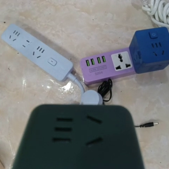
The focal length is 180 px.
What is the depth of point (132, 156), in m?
0.06
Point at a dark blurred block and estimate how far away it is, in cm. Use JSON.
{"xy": [78, 137], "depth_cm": 7.5}
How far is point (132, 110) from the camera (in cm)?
34.0
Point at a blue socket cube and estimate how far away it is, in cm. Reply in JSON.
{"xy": [153, 49], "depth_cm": 27.1}
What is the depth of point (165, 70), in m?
0.35
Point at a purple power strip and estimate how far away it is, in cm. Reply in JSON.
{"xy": [109, 67], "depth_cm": 33.1}
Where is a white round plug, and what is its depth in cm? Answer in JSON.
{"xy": [91, 98], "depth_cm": 30.6}
